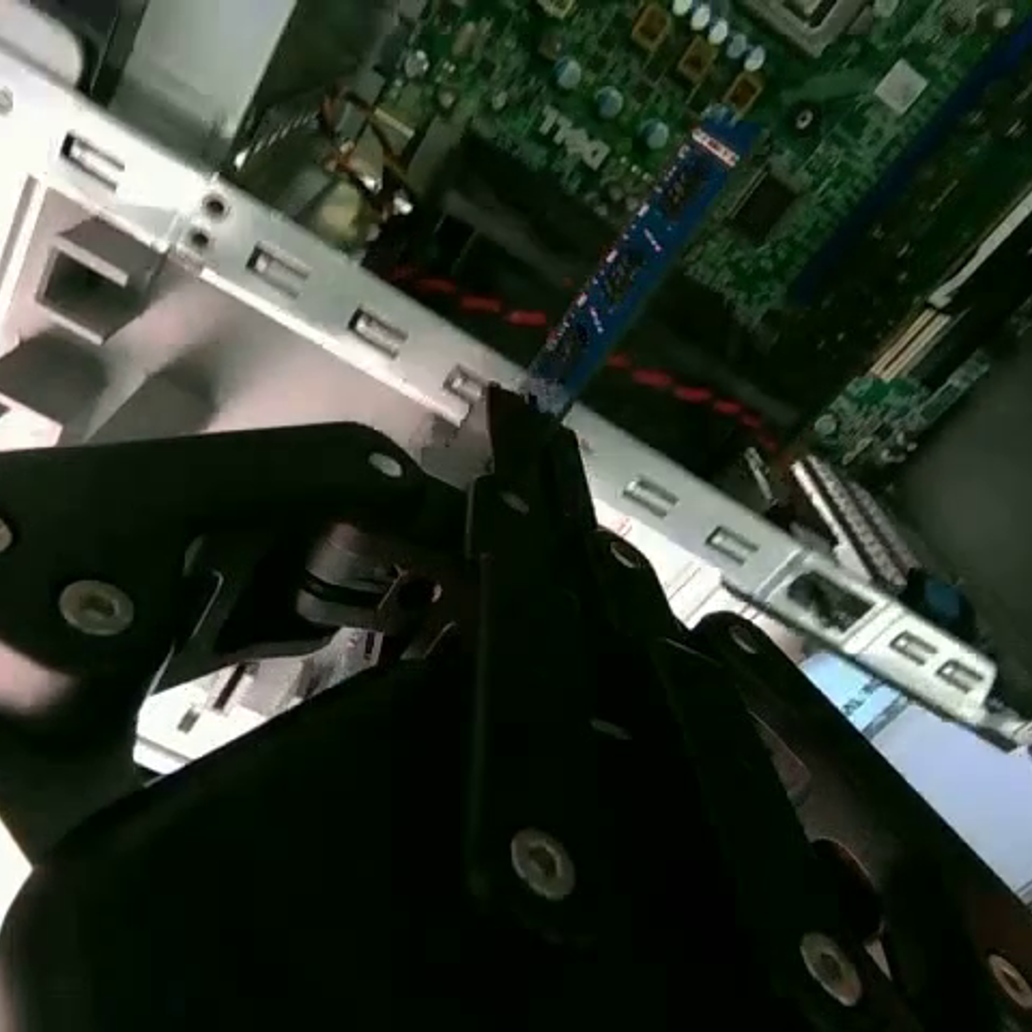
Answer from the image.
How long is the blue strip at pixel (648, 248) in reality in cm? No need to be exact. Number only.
6

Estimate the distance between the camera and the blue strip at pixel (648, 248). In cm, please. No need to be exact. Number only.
15

